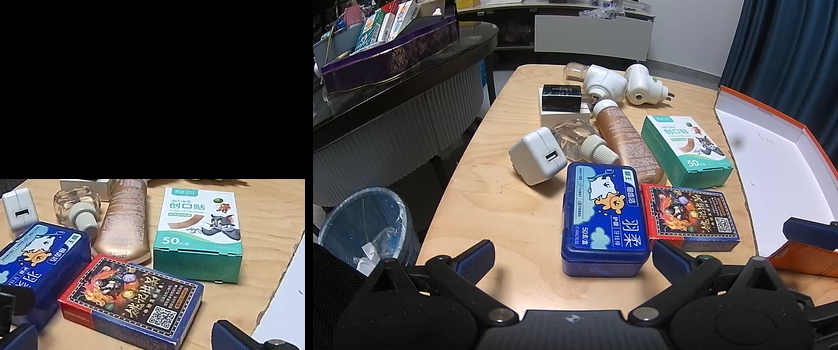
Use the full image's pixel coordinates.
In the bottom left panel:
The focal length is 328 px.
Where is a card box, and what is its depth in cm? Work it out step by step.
Pixel: (131, 305)
Opposite edges: (74, 279), (191, 324)
Size in the image = √((191 - 74)² + (324 - 279)²) = 125 px
True size ≈ 7.9 cm
Depth = focal length × true size / size in the image = 328 × 7.9 / 125 = 20.7 cm
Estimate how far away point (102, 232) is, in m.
0.258
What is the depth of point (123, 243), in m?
0.246
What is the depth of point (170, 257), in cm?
22.2
